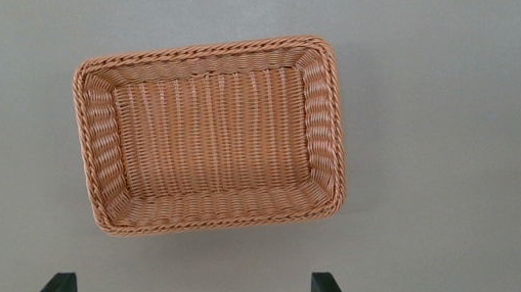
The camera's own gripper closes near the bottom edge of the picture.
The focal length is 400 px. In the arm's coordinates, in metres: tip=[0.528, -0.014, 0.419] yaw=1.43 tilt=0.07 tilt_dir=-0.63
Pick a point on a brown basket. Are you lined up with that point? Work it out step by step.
Brown basket: at (215, 135)
Spot straight below the gripper: (222, 131)
Gap right in the image: about -0.011 m
Gap up in the image: about -0.006 m
Image right, in the arm's axes = (cos(yaw), sin(yaw)) = (cos(1.43), sin(1.43)) = (0.140, 0.990)
Image up, in the arm's axes = (-sin(yaw), cos(yaw)) = (-0.990, 0.140)
Move = gap right * image right + gap up * image up = -0.011 * (0.140, 0.990) + (-0.006) * (-0.990, 0.140) = (0.004, -0.012) m
Goal = tip + move = (0.528, -0.014) + (0.004, -0.012) = (0.532, -0.026) m
Length of the move = sqrt(0.004^2 + (-0.012)^2) = 0.013 m
Lined up (within 0.02 m)? 0.013 < 0.02, so yes
